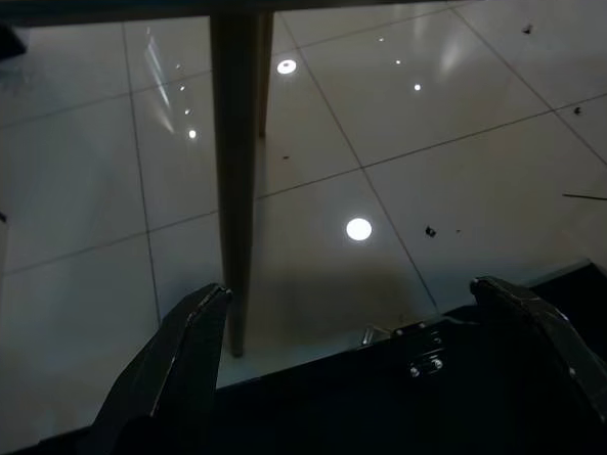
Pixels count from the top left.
Give a pixel on a table leg, and its distance along the optical axis in mm.
Answer:
(236,190), 508 mm
What's the 3D distance the point at (113,293) to the point at (331,335) in mm?
Answer:
516 mm.
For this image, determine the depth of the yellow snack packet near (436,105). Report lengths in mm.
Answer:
No yellow snack packet in view, so I can't say.
What distance is there between the point at (76,257) and the point at (278,8) in mm?
Answer:
995 mm.
